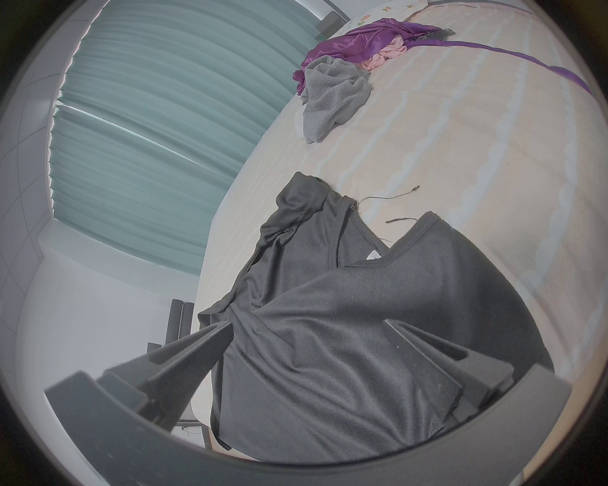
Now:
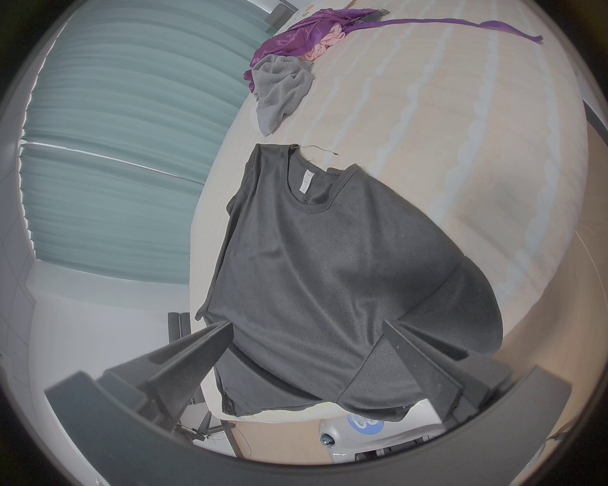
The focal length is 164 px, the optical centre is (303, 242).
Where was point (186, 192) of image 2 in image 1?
[212, 184]
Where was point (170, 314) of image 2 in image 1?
[174, 301]
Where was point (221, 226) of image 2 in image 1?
[244, 231]
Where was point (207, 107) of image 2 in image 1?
[247, 104]
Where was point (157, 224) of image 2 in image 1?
[179, 211]
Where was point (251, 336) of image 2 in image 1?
[261, 366]
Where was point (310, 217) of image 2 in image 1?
[364, 257]
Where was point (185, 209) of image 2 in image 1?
[208, 202]
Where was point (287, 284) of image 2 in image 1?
[319, 328]
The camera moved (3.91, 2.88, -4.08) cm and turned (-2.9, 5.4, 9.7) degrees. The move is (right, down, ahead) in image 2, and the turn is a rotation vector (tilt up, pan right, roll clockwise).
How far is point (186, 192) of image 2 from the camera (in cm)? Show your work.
In image 1: (212, 184)
Lens distortion: too large to triangulate
Depth by eye: about 139.5 cm
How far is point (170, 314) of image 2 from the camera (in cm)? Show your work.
In image 1: (174, 301)
Lens distortion: too large to triangulate
Depth by eye: about 169.5 cm
